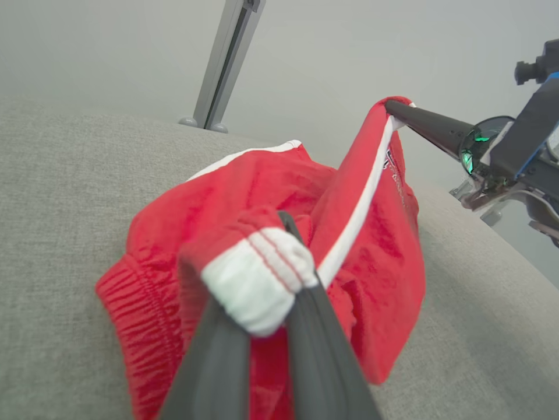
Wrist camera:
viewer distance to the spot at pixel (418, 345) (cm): 20.8
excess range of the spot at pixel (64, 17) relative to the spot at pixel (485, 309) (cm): 11.2
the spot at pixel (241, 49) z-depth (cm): 53.5
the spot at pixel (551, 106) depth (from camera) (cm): 16.5
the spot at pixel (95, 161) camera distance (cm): 19.8
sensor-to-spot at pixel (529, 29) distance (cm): 70.9
